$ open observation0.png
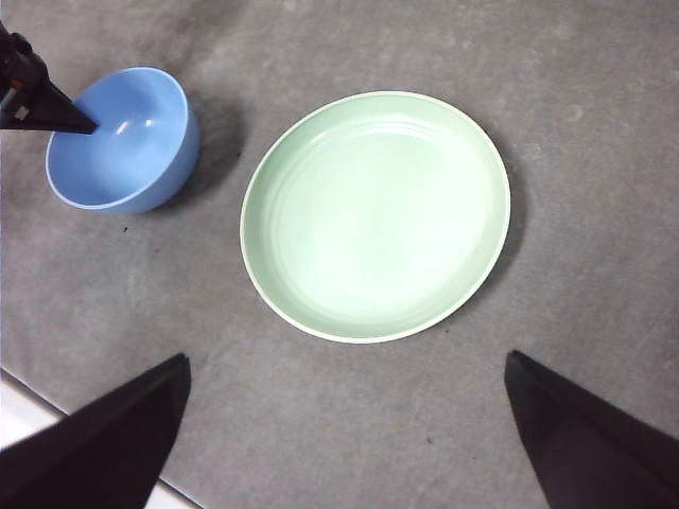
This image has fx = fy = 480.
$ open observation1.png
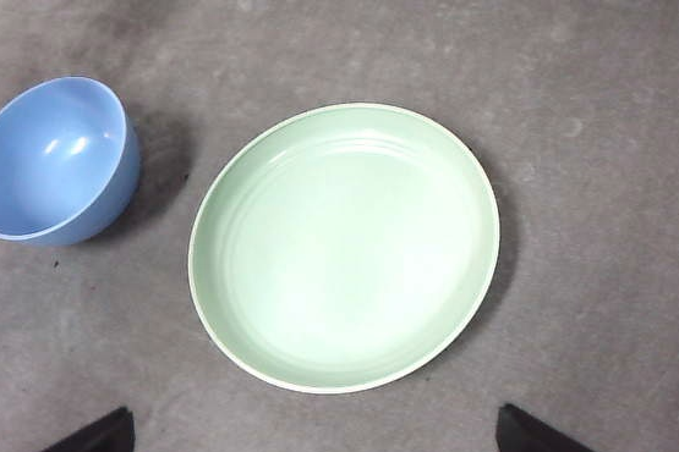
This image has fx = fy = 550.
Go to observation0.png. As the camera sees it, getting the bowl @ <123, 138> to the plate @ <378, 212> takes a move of 23.4 centimeters to the right, 7.7 centimeters down and 8.3 centimeters back.
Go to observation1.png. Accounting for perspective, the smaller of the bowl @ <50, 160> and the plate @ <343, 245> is the bowl.
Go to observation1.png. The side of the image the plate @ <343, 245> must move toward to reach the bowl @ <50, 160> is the left.
